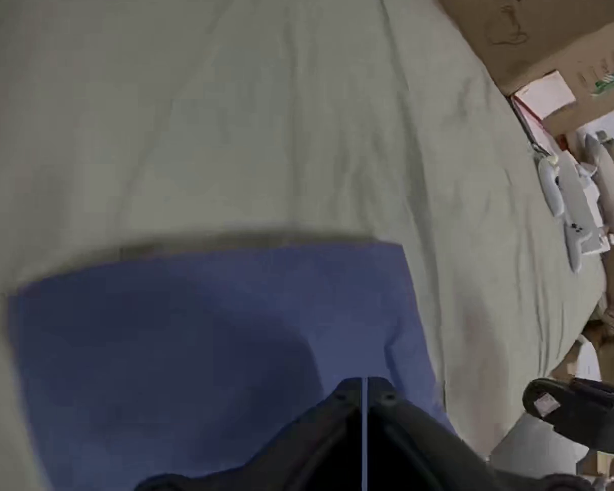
Between the spot at pixel column 464, row 347 and the spot at pixel column 535, row 240, what's closest to the camera? Answer in a sentence. The closer one is the spot at pixel column 464, row 347.
Measure the spot at pixel column 429, row 28 to the spot at pixel column 246, row 176, straight line. Answer in a sentence. That's roughly 535 millimetres.
From the camera, how far is the spot at pixel column 319, row 44? Tell me briefly. Estimated at 248 millimetres.
Can you tell how far the spot at pixel column 137, row 147 is from the camera? Tell me briefly. Around 148 millimetres.
